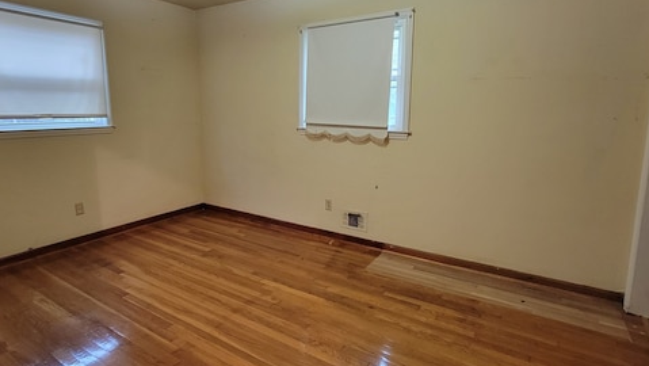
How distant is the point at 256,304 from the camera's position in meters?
2.28

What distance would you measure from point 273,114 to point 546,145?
2425 millimetres

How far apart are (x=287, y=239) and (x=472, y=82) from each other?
215cm

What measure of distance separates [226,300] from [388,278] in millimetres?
1185

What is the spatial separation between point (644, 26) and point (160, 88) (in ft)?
13.2

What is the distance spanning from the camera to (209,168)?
13.8 feet

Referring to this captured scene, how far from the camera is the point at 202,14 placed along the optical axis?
12.6 ft

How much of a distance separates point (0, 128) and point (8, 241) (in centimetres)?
90

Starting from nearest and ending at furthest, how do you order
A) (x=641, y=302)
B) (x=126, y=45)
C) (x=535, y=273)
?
1. (x=641, y=302)
2. (x=535, y=273)
3. (x=126, y=45)

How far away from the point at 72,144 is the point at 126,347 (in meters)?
2.06

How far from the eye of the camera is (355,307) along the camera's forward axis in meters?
2.28

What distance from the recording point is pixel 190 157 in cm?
411

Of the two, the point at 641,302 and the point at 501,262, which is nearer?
the point at 641,302

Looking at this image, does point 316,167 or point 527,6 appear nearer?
point 527,6

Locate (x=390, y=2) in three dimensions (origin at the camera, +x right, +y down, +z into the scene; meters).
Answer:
(0.55, -1.49, 2.77)

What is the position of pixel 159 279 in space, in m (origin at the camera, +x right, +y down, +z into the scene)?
(-1.23, 0.71, 2.56)

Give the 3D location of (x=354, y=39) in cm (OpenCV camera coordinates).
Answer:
(26, -126, 296)

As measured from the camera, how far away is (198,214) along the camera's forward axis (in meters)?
4.14

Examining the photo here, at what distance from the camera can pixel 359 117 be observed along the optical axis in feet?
10.0

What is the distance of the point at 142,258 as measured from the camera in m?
2.92

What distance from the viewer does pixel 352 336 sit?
6.51ft

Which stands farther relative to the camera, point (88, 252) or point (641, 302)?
point (88, 252)

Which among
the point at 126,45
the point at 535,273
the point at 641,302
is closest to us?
the point at 641,302
